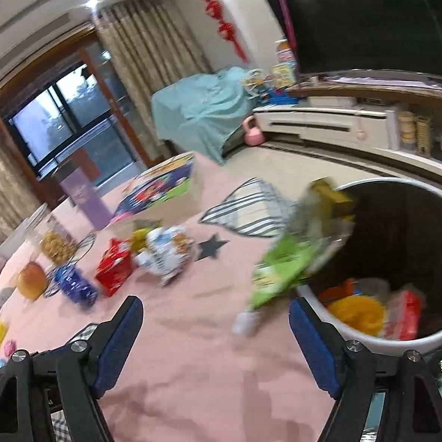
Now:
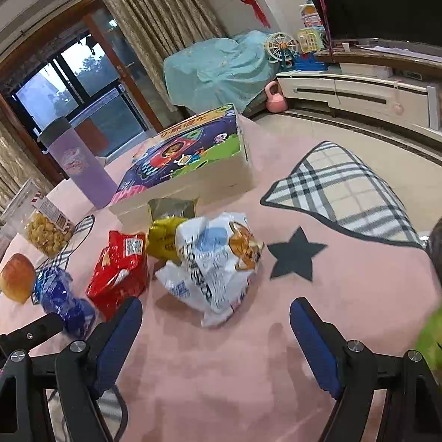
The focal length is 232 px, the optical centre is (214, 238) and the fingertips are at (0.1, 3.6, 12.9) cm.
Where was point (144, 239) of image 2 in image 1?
[131, 242]
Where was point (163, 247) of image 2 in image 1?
[141, 245]
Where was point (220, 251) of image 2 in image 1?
[167, 244]
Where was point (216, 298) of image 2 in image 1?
[164, 266]
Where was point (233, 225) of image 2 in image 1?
[177, 231]
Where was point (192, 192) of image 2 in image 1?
[158, 216]
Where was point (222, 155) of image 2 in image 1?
[178, 193]
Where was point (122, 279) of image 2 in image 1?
[118, 263]
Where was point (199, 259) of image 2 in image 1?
[156, 248]
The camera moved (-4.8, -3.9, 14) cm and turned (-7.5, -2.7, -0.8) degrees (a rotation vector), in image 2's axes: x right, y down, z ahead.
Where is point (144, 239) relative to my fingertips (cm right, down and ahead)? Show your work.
Same point in image 1: (131, 242)
Lens distortion: small
With the camera's turn undone = (131, 242) rotated by (7.5, 2.7, 0.8) degrees = (143, 211)
Parallax in y = 211 - 239 = -28 px
Pixels from centre = 211 - 238 = -27 px
Depth = (focal length * move down - pixels from centre * move ahead) / parallax = (232 * (-3.9) - (-27) * 14) / (-28) = (-904.8 - (-378)) / (-28) = -526.8 / (-28) = 18.8 cm
Right of the camera = (x - centre x) * depth / focal length = (144 - 214) * 18.8 / 232 = -5.7 cm
Down from the camera = (y - centre y) * depth / focal length = (239 - 238) * 18.8 / 232 = 0.1 cm
Offset = (right, down, depth) - fingertips = (-5.7, 0.1, 18.8) - (0.1, 3.6, 12.9) = (-5.8, -3.5, 5.9) cm
Is that point where the fingertips would close? no
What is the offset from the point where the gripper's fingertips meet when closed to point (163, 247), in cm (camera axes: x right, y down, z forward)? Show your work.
Same point in image 1: (141, 245)
Lens distortion: small
With the camera's turn undone = (141, 245) rotated by (7.5, 2.7, 0.8) degrees = (153, 214)
Parallax in y = 214 - 247 = -33 px
Pixels from centre = 214 - 238 = -24 px
Depth = (focal length * move down - pixels from centre * move ahead) / parallax = (232 * (-3.9) - (-24) * 14) / (-33) = (-904.8 - (-336)) / (-33) = -568.8 / (-33) = 17.2 cm
Right of the camera = (x - centre x) * depth / focal length = (163 - 214) * 17.2 / 232 = -3.8 cm
Down from the camera = (y - centre y) * depth / focal length = (247 - 238) * 17.2 / 232 = 0.7 cm
Offset = (right, down, depth) - fingertips = (-3.8, 0.7, 17.2) - (0.1, 3.6, 12.9) = (-3.9, -2.9, 4.3) cm
Is that point where the fingertips would close? no
